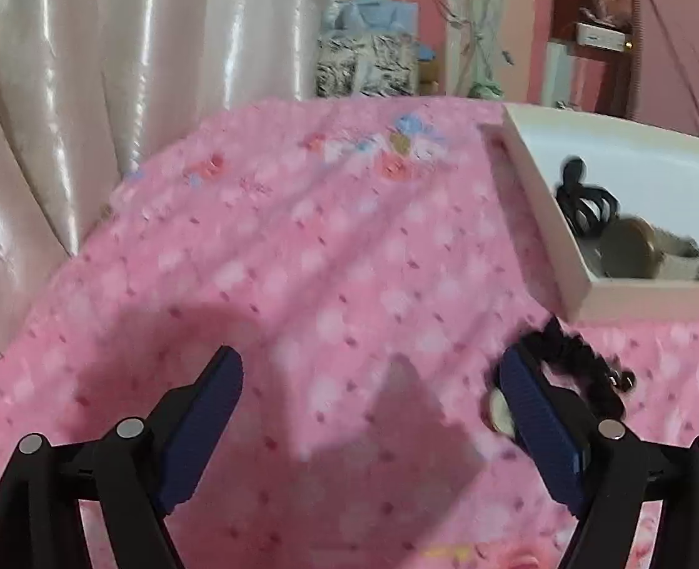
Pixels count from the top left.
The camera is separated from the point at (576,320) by 18 cm.
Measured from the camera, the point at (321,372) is 17 cm away.
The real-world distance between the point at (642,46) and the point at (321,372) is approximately 110 cm.
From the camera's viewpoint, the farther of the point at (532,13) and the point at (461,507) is the point at (532,13).
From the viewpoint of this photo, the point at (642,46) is 64 cm away.
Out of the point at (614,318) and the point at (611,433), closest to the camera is the point at (611,433).
